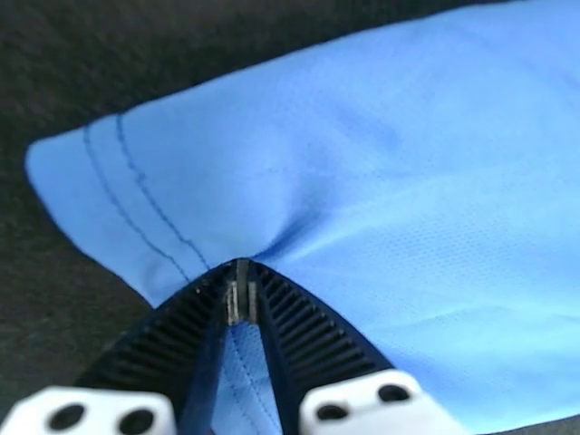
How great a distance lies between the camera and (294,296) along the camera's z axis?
107 millimetres

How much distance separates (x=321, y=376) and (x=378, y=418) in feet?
0.050

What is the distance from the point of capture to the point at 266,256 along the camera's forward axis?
12.8 centimetres

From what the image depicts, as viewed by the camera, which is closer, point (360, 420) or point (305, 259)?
point (360, 420)

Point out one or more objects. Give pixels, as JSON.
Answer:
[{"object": "blue shirt", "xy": [381, 163]}]

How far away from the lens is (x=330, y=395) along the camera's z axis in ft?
0.250

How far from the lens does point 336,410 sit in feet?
0.249

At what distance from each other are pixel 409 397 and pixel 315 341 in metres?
0.023

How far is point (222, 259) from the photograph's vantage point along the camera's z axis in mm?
125

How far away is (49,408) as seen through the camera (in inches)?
2.76

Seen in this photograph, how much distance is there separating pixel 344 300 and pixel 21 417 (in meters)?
0.095

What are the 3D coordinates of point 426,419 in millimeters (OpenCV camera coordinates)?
(25, 36, 72)

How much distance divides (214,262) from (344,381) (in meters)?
0.057

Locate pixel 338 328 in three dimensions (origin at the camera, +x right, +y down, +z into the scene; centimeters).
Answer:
(1.4, 2.7, 9.6)

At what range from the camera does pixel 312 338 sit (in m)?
0.094

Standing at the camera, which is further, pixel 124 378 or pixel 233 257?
pixel 233 257

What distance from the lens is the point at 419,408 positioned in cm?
7.4
